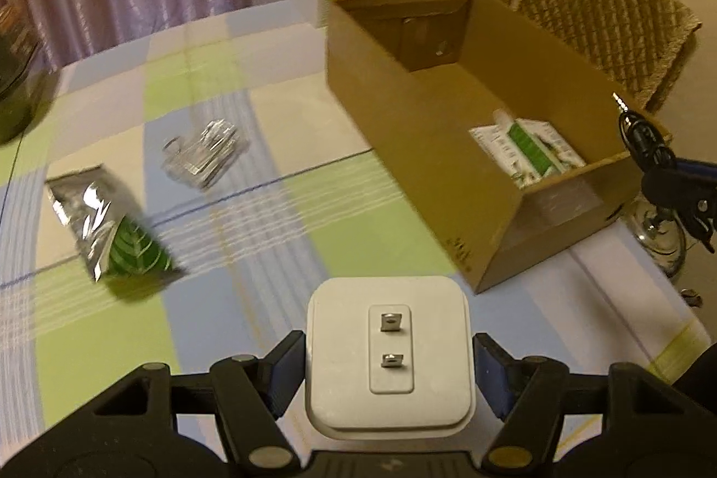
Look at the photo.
Swinging the camera left or right would put the foil pouch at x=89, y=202 farther from the centre of view. Which is it?
A. left
B. right
B.
If an object sitting exactly at the photo's centre swapped places with the foil pouch, which way would that object move, right or left?
A. left
B. right
A.
After rotating the image 180 degrees, would the white charger be shown higher than the foil pouch?
A. yes
B. no
A.
If the gripper traveled in a straight line from the camera to each object, which trip would be longer, the foil pouch or the white charger?
A. the foil pouch
B. the white charger
A.
With two side-by-side cameras at this spot, which would have the smaller pixel offset between views: the foil pouch or the white charger?
A. the white charger
B. the foil pouch
B.
